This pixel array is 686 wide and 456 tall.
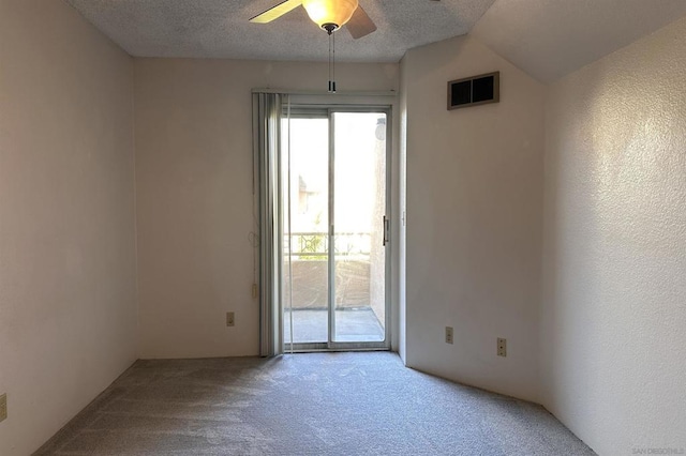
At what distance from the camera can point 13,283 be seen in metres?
2.01

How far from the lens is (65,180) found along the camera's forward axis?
8.05 feet

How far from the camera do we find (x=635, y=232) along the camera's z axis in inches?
74.2

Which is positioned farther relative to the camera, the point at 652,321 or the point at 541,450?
the point at 541,450

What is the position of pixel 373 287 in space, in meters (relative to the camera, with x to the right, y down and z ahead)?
(0.28, 0.54, 3.75)

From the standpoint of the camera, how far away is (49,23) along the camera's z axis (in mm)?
2289

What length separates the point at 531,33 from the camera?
7.77ft

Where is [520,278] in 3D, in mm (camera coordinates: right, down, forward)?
(1198, 344, 2789)

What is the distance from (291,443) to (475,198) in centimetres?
197

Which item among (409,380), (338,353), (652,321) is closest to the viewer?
(652,321)

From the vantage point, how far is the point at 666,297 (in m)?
1.72

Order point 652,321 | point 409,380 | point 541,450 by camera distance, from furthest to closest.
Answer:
point 409,380
point 541,450
point 652,321

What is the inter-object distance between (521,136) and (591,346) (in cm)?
136

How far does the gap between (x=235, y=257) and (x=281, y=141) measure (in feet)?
3.48

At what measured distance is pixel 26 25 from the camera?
210 cm

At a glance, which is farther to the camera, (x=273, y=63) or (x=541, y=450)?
(x=273, y=63)

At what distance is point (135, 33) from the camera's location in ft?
9.52

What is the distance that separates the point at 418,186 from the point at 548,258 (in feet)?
3.38

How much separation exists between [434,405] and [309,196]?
6.37ft

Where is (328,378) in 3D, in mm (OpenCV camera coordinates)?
(-109, 1131, 3100)

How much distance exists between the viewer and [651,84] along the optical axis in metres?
1.79

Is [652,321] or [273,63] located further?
[273,63]

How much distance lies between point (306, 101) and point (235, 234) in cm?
130
